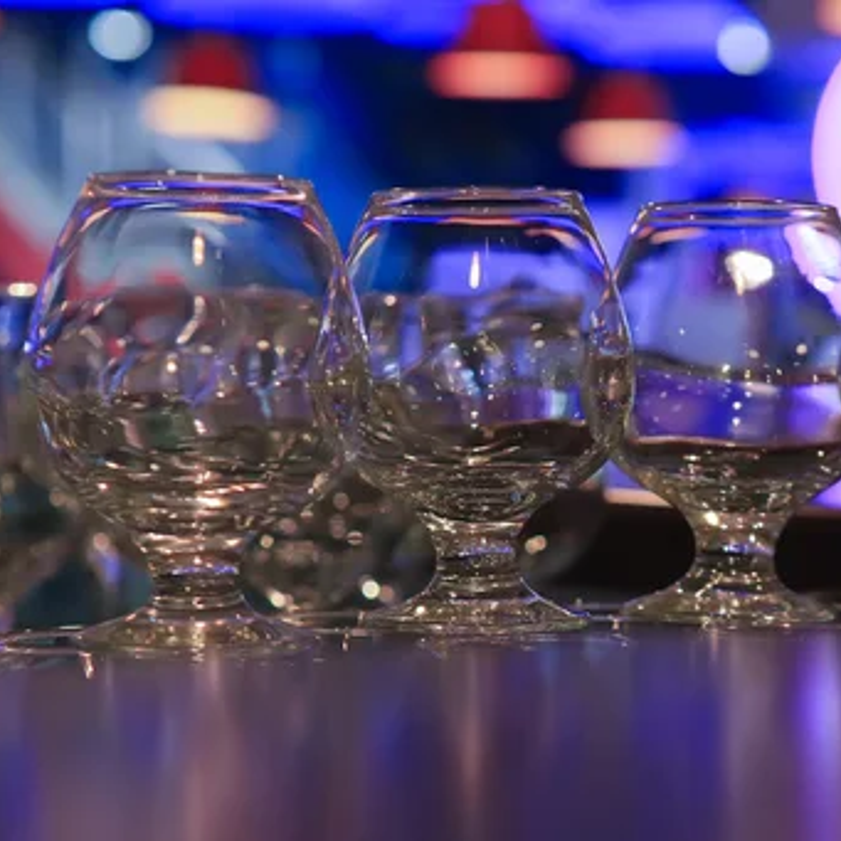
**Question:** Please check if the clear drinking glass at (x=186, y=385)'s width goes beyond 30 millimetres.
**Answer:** yes

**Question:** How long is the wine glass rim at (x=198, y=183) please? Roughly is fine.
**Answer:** roughly 61 millimetres

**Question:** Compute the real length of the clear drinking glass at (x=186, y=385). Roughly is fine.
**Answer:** roughly 125 millimetres

